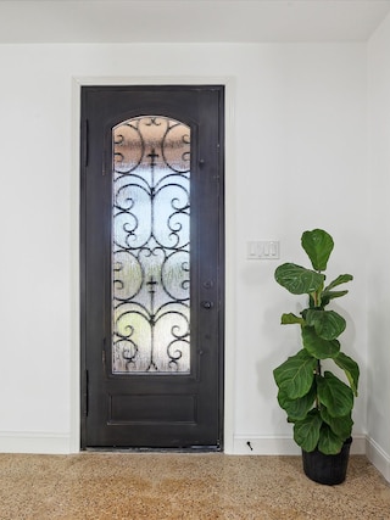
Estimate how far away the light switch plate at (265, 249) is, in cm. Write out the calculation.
Opposite edges: (246, 250), (280, 250)
Real size: about 21.1 cm
Size in pixels = 280 - 246 = 34 px
Focal length: about 380 px
Depth = focal length * real size / size in pixels = 380 * 21.1 / 34 = 235.8 cm
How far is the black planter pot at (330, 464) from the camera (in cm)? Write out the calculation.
Opposite edges: (301, 461), (348, 461)
Real size: about 25.3 cm
Size in pixels = 348 - 301 = 47 px
Depth = focal length * real size / size in pixels = 380 * 25.3 / 47 = 204.6 cm
